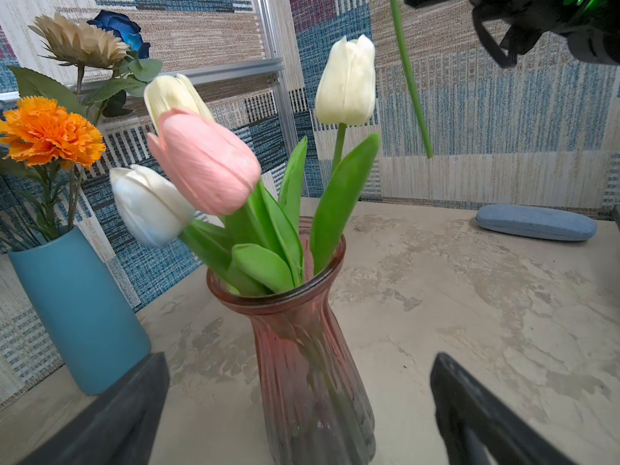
If the blue vase and the white tulip near 157,213 swapped places, would the blue vase end up farther from the camera than it is now?
No

After turning the image a quarter turn counterclockwise, would the pink tulip near 209,162 sit below or above the blue vase?
Above

Towing the white tulip near 157,213 and the blue vase away from the lens together, is the white tulip near 157,213 the trailing one?
Yes

If the arm adds an item to the right end of the row formed by the pink tulip near 209,162 and the blue vase, which one does it go next to, the blue vase or the pink tulip near 209,162?
The pink tulip

